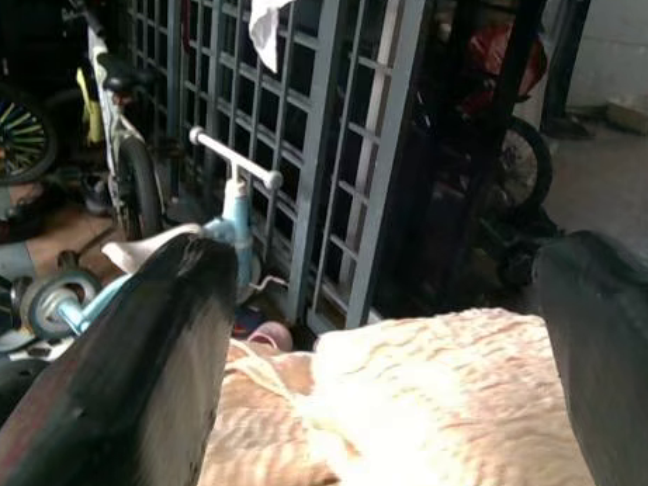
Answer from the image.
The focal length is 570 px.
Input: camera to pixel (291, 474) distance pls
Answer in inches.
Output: 7.9in
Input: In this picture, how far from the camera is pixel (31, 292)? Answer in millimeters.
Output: 1291mm
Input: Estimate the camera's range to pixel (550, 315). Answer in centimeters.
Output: 9.8cm
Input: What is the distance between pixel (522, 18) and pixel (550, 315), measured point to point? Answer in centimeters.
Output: 118.4cm
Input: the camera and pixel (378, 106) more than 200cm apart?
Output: No
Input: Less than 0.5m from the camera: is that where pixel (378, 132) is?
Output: No
